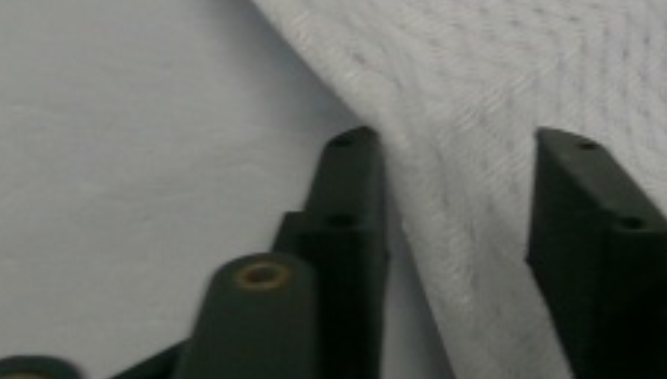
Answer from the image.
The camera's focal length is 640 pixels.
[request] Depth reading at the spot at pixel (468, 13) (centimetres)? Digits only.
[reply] 12.8
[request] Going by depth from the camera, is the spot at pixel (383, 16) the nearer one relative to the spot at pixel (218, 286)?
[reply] Nope
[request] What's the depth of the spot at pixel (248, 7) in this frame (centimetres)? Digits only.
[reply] 11.9
